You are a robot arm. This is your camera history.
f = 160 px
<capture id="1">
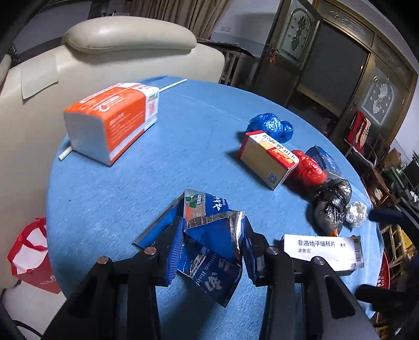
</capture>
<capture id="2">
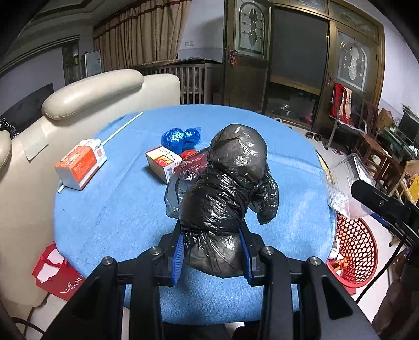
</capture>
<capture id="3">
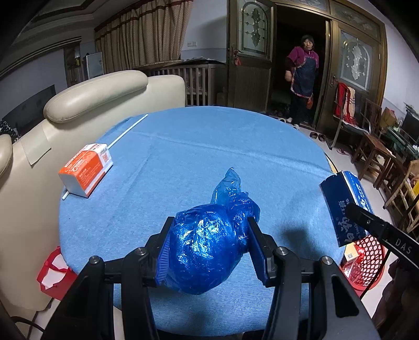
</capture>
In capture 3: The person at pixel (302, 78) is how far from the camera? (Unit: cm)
160.4
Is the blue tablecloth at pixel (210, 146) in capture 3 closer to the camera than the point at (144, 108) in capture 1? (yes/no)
no
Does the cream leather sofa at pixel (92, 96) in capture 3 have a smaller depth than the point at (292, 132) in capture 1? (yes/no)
no
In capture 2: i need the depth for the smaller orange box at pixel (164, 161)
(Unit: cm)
31.7
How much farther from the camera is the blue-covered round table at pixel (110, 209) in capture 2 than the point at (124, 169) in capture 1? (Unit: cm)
9.0
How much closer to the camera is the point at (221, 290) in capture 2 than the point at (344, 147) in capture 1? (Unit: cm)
173.7
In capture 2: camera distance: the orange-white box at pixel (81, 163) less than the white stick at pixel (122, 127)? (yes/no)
yes
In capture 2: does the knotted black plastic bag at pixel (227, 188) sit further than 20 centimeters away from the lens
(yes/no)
no
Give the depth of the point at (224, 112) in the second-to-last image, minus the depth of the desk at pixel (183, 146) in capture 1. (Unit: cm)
46.5
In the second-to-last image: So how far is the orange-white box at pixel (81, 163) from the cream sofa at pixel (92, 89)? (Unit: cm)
38.6
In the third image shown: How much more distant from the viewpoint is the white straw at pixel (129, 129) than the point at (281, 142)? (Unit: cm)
8.3
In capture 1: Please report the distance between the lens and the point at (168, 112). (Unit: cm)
31.6
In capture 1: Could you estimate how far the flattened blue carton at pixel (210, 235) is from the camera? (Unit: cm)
10.6
